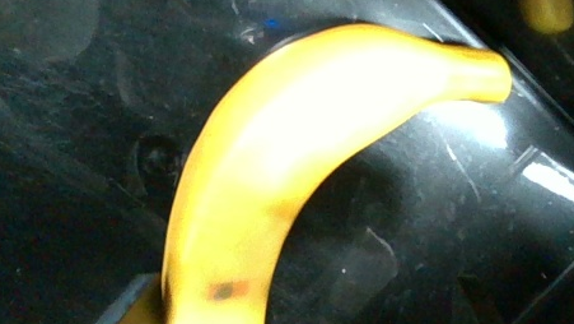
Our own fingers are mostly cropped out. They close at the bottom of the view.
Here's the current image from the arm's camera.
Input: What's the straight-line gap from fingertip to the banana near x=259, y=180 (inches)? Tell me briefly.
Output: My estimate: 2.1 inches.
